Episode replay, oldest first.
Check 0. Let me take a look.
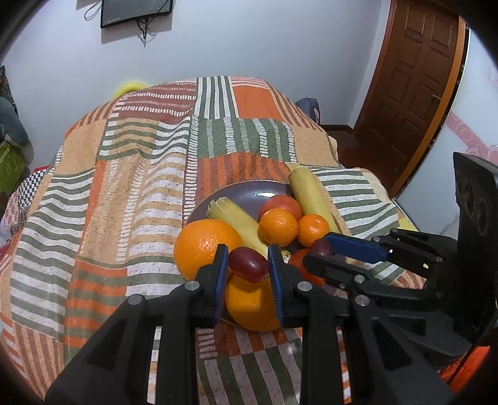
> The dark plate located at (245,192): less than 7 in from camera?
no
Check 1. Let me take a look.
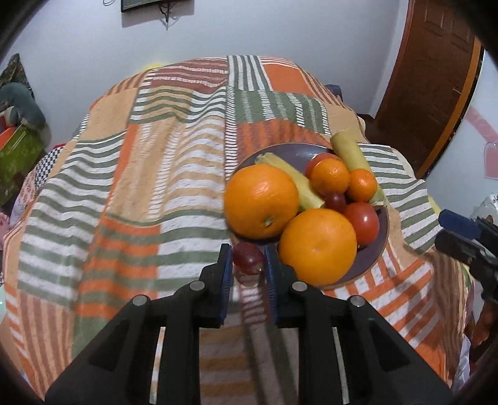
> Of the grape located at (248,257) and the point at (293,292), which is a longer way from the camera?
The farther one is the grape located at (248,257).
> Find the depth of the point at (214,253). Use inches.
7 in, roughly.
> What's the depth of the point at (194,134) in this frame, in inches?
The camera is 10 in from the point at (194,134).
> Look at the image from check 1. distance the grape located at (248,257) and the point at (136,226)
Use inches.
Estimated: 5 in.
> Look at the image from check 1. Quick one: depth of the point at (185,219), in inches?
Somewhere near 7 in.
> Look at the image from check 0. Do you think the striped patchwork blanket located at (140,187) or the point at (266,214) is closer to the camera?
Should be the point at (266,214).
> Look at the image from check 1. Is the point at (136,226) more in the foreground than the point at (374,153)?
yes
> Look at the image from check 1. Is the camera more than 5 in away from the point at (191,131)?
yes
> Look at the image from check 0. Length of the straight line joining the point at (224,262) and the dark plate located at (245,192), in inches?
Roughly 7 in in a straight line.
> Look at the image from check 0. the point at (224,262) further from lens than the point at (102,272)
no
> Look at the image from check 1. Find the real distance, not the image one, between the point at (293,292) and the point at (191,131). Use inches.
The distance is about 11 in.
